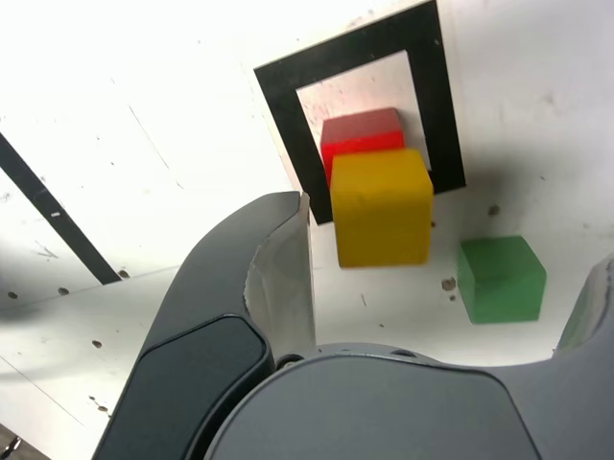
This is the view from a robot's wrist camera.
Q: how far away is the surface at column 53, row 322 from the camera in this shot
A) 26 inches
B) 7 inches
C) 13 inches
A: C) 13 inches
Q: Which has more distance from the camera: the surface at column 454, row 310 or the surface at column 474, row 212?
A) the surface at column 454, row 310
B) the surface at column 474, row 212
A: A) the surface at column 454, row 310
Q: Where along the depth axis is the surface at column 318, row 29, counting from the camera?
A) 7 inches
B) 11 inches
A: A) 7 inches
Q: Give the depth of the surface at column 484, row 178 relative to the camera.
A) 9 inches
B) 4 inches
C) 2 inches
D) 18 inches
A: A) 9 inches
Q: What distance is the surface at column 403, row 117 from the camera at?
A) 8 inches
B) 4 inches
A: A) 8 inches
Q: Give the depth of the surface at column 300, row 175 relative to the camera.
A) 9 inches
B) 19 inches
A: A) 9 inches
